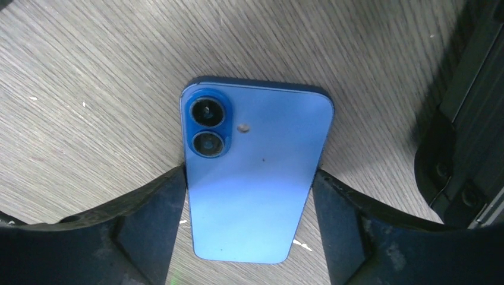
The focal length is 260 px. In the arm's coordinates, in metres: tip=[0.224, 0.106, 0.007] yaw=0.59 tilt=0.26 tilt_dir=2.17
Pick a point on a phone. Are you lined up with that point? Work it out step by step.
Phone: pixel (255, 178)
Spot straight below the gripper: (248, 172)
Gap right in the picture ≈ 0.004 m
Gap up in the picture ≈ 0.003 m
Picture right, in the arm's axes = (cos(yaw), sin(yaw)) = (cos(0.59), sin(0.59)) = (0.831, 0.556)
Picture up, in the arm's axes = (-sin(yaw), cos(yaw)) = (-0.556, 0.831)
Move = gap right × picture right + gap up × picture up = 0.004 × (0.831, 0.556) + 0.003 × (-0.556, 0.831) = (0.002, 0.005) m
Target = tip + move = (0.224, 0.106) + (0.002, 0.005) = (0.226, 0.111) m
Length of the move = √(0.002² + 0.005²) = 0.005 m
Lined up (within 0.02 m)? 0.005 < 0.02, so yes
